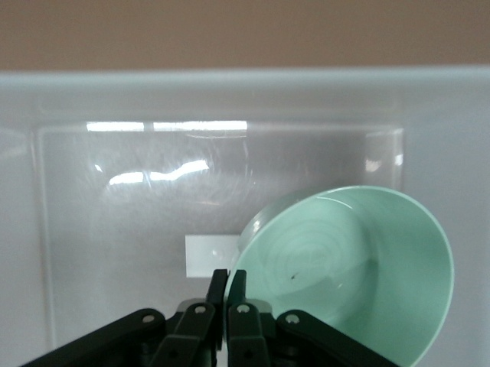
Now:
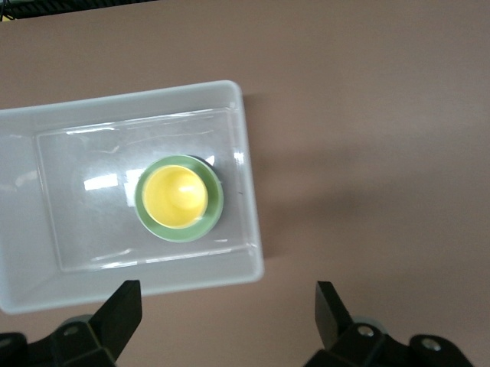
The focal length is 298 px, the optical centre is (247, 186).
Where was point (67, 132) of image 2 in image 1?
[94, 129]
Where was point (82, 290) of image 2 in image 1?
out of view
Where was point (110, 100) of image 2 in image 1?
[211, 80]
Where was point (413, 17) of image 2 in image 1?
out of view
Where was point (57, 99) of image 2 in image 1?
[82, 66]
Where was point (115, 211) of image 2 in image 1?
[164, 280]
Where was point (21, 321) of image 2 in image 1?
out of view
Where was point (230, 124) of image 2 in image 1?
[393, 151]
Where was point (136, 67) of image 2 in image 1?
[235, 24]
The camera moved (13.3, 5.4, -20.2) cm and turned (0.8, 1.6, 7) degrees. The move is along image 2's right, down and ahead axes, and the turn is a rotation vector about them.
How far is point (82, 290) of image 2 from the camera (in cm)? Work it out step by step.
In image 1: out of view, so can't triangulate
Estimated depth: about 39.0 cm
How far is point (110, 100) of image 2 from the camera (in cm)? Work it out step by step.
In image 1: (211, 80)
Lens distortion: small
Corrected for the turn = (211, 80) rotated by (-0.8, -1.6, -7) degrees = (190, 90)
Parallax in x = 190 - 110 = 80 px
Pixels from centre = 190 - 247 = -57 px
Depth = (focal length * move right - pixels from centre * move ahead) / parallax = (298 * 13.3 - (-57) * (-20.2)) / 80 = (3963.4 - 1151.4) / 80 = 2812 / 80 = 35.1 cm
